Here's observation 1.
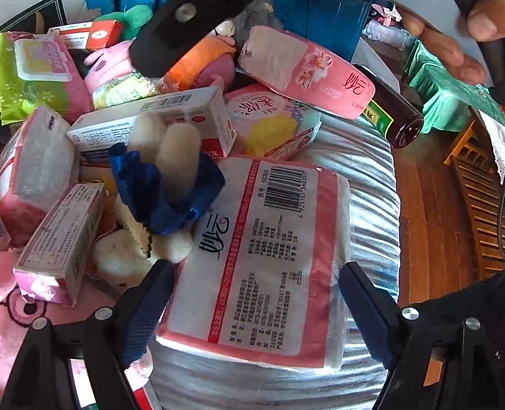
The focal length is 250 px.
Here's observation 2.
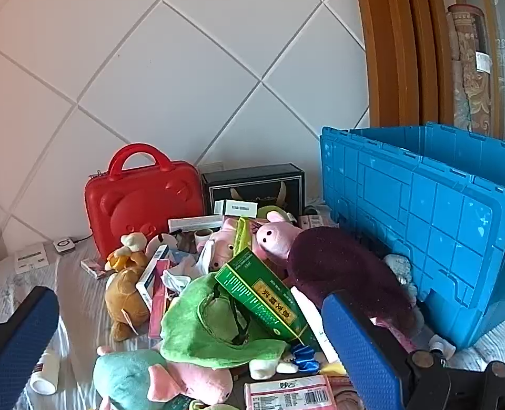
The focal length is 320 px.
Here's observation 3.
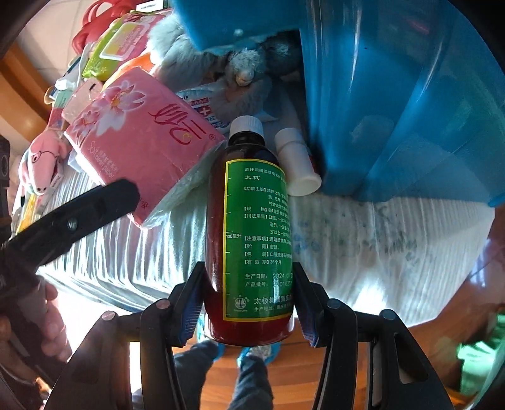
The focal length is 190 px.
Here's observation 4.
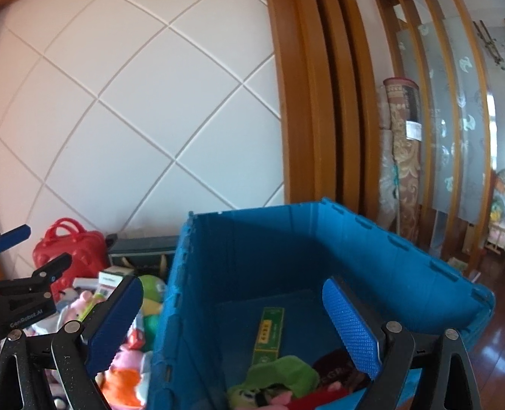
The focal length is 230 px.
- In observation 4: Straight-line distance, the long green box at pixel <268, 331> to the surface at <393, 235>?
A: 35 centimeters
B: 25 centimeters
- A: 35 centimeters
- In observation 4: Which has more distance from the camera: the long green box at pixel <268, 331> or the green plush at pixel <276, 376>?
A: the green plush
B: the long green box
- B: the long green box
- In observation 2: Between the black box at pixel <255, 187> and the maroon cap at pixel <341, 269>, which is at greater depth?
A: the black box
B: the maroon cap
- A: the black box
